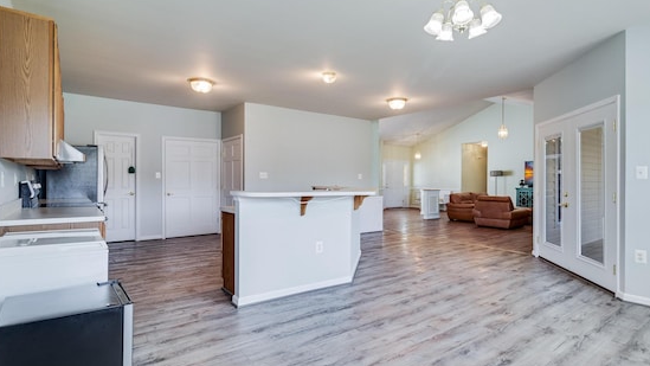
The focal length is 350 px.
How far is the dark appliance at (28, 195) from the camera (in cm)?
343.4
